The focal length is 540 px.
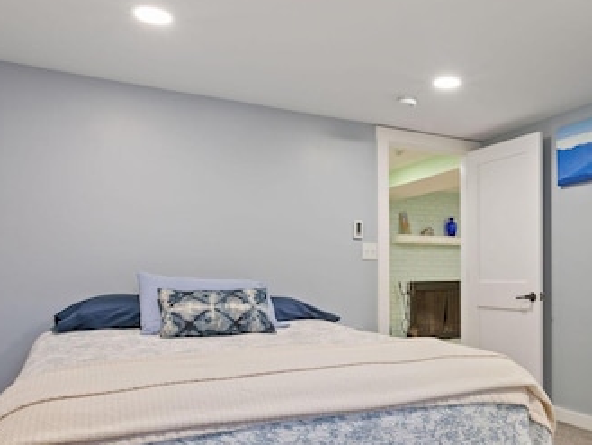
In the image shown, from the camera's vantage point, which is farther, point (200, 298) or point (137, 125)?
point (137, 125)

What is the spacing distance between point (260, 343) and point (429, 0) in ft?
5.20

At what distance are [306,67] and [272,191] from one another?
3.12 ft

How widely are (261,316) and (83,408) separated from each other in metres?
1.52

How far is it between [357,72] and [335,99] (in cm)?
47

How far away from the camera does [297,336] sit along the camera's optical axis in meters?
2.59

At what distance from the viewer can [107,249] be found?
332cm

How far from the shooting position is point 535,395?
5.46ft

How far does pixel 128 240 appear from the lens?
3.37m

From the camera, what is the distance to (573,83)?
117 inches

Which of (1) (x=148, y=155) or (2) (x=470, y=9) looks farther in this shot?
(1) (x=148, y=155)

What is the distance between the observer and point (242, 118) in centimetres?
368

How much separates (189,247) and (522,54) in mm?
2186

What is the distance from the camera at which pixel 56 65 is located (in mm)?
3241

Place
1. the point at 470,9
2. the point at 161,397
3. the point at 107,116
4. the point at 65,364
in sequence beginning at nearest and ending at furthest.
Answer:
the point at 161,397 → the point at 65,364 → the point at 470,9 → the point at 107,116

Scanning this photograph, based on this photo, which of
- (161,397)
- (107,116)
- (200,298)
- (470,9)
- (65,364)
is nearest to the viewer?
(161,397)

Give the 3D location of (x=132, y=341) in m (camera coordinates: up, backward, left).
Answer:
(-0.53, -2.52, 0.69)

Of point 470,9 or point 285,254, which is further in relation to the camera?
point 285,254

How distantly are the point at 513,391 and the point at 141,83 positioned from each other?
107 inches

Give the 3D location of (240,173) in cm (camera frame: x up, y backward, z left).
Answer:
(30, -364, 32)

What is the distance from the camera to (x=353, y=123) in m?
3.94

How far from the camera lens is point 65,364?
6.12ft

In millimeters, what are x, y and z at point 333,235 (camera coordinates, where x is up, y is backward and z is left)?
(-94, -3798, -277)
